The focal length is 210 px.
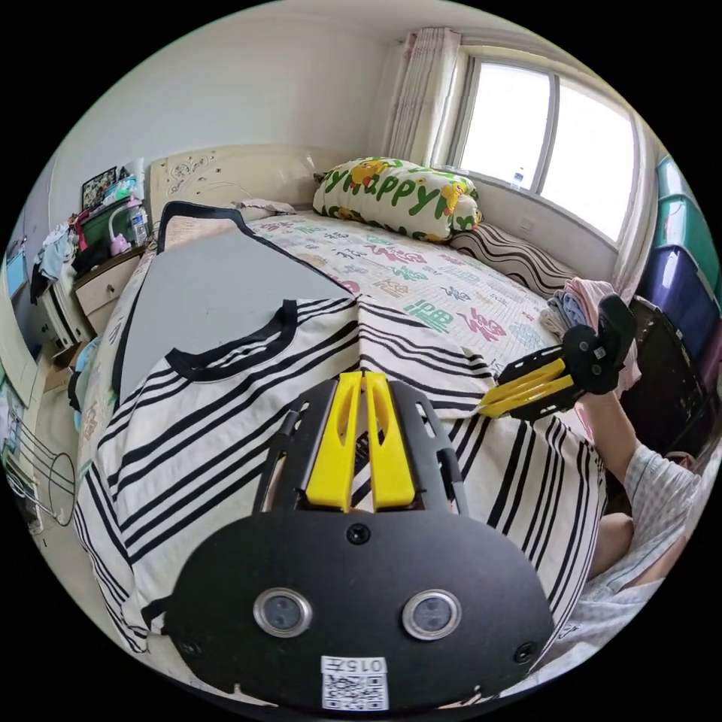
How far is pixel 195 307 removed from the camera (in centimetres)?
32.7

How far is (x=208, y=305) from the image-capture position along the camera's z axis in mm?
332

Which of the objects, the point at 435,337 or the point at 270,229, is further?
the point at 270,229

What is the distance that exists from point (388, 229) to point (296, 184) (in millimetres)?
1052

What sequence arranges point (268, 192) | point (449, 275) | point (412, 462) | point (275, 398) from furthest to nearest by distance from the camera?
point (268, 192), point (449, 275), point (275, 398), point (412, 462)

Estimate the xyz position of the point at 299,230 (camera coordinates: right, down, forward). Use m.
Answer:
(-0.319, -0.658, 0.860)

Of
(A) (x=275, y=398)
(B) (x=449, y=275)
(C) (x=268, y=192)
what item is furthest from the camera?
(C) (x=268, y=192)

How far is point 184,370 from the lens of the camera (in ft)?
0.70

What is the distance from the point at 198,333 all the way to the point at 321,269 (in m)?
0.35

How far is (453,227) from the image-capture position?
982mm

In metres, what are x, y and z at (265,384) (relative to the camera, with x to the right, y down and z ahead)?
(-0.114, 0.019, 0.222)

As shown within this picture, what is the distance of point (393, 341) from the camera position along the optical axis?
0.30 meters

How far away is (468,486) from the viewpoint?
18.4 cm

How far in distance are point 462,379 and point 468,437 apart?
88mm

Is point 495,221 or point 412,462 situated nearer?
point 412,462

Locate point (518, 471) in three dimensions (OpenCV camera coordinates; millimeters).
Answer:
(184, 126, 197)

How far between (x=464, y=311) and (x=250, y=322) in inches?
17.98

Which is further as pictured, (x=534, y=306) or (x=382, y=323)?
(x=534, y=306)

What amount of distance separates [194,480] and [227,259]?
63.4 cm

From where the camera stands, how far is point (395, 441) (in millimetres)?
80

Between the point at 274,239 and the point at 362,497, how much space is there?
93.9cm

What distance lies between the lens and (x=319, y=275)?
0.46m

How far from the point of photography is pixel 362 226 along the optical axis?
1063 millimetres
